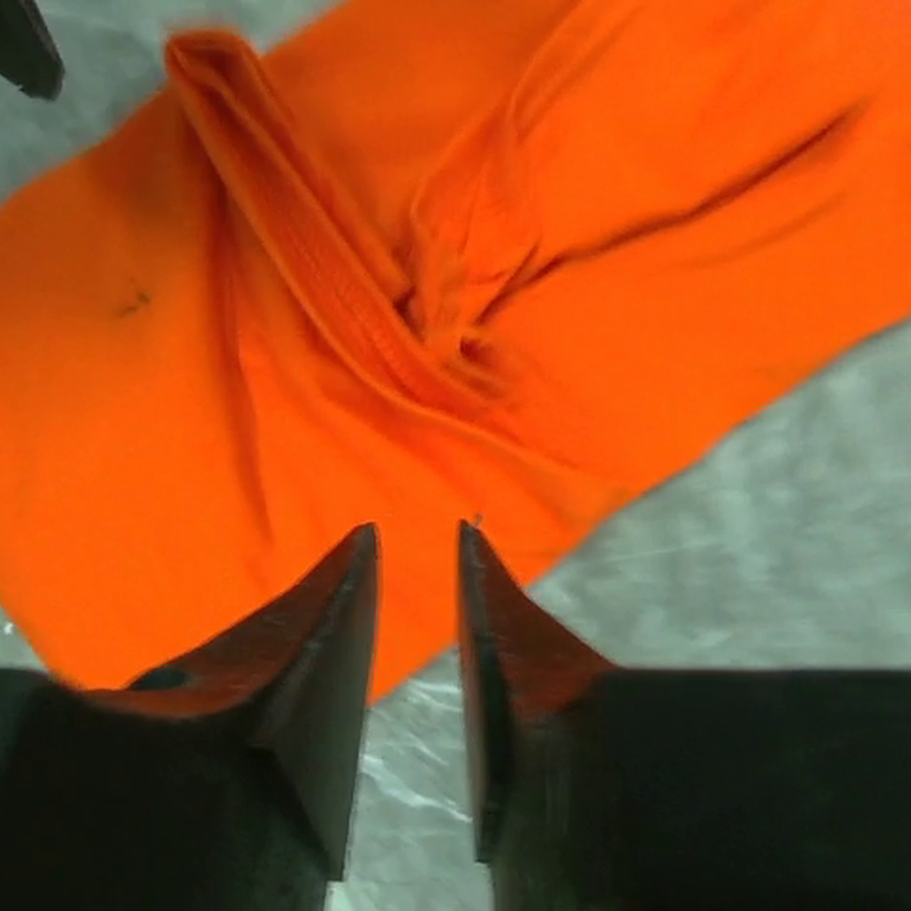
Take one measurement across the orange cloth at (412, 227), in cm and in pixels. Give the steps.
Real span: about 20.4 cm
Opposite edges: (288, 42), (605, 515)
Span in pixels = sqrt((605 - 288)^2 + (515 - 42)^2) = 569 px
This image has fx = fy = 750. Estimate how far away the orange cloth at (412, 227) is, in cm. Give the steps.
Distance from the camera = focal length * real span / span in pixels = 750 * 20.4 / 569 = 26.9 cm
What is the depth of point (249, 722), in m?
0.064
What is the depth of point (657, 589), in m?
0.283
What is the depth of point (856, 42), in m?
0.263
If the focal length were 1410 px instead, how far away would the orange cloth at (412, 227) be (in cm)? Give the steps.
Distance from the camera = focal length * real span / span in pixels = 1410 * 20.4 / 569 = 50.6 cm
